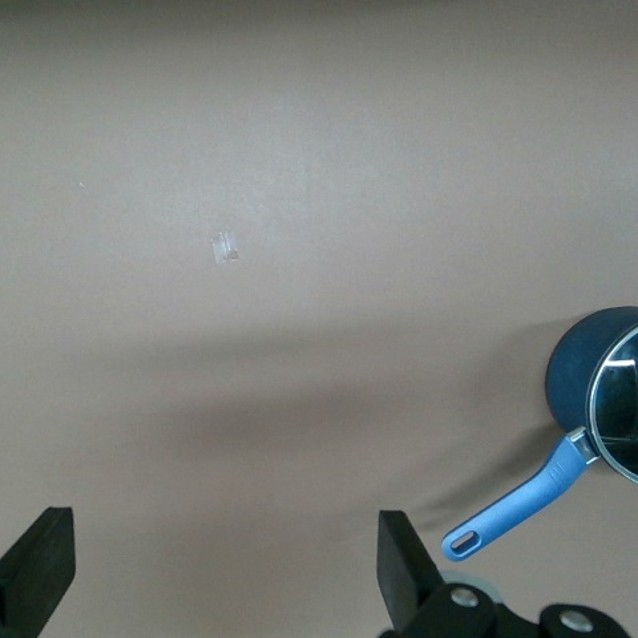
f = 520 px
camera-to-handle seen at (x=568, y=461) distance (inches) = 18.8
the handle left or right of hand = right
